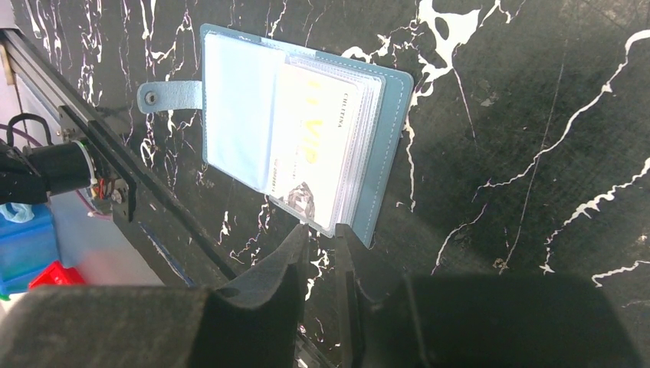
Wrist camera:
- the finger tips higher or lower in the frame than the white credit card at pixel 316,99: lower
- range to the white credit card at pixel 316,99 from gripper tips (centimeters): 8.0
